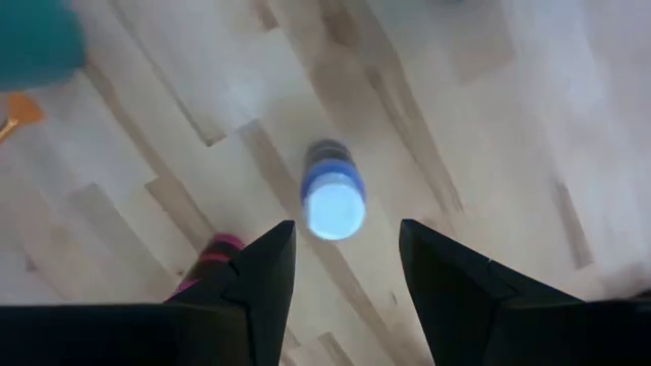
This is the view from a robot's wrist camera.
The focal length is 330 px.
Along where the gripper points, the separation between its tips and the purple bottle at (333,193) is 39 mm.
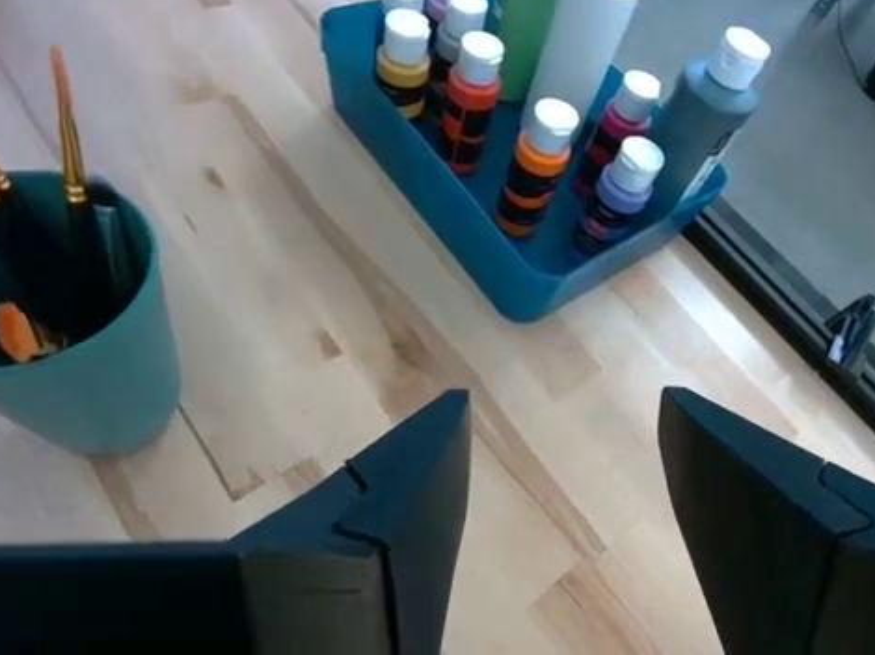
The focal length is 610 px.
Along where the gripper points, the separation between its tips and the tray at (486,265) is 265 mm.
